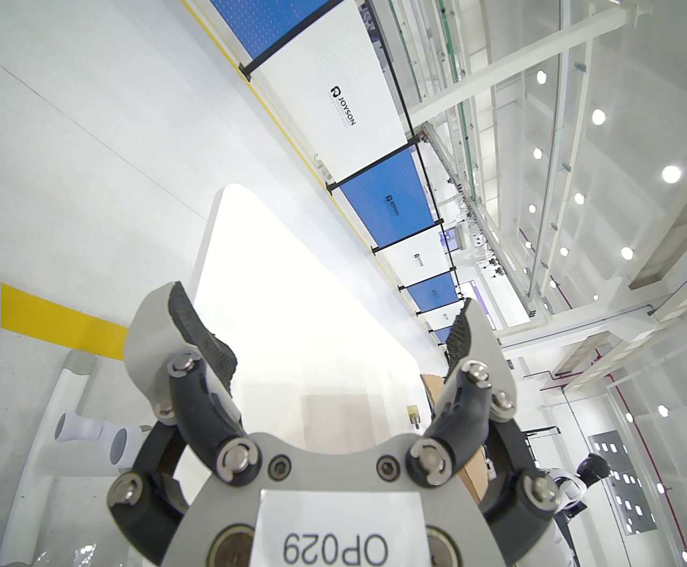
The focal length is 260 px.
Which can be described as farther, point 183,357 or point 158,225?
point 158,225

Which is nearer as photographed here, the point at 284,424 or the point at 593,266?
the point at 284,424

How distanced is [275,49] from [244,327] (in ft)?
8.588

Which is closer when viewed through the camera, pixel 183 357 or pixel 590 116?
pixel 183 357

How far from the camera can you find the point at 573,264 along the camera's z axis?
18.673ft

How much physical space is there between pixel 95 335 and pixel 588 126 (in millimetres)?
5928

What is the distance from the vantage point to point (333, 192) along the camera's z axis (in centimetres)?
319.2

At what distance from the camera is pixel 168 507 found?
66 millimetres

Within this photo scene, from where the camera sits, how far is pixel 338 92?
7.428 ft

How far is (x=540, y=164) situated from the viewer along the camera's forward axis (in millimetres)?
4598

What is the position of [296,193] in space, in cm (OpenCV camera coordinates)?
(-32.2, -83.3, 221.2)

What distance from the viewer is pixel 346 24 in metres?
1.849

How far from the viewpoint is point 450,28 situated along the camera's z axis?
13.485ft

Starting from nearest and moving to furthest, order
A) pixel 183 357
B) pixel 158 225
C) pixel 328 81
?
1. pixel 183 357
2. pixel 158 225
3. pixel 328 81

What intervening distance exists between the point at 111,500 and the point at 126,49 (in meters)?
1.743

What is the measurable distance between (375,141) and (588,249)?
5.458 meters

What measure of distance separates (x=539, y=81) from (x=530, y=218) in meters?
3.031

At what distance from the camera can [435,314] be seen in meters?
5.749

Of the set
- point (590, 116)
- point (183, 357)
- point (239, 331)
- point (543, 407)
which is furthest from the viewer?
point (543, 407)

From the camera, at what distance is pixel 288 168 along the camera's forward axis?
224.2 centimetres

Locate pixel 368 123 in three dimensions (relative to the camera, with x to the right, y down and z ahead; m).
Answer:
(0.344, -1.654, 2.511)

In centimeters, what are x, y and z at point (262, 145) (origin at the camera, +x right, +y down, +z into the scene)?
(-54.7, -110.2, 193.2)

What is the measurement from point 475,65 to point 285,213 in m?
5.280
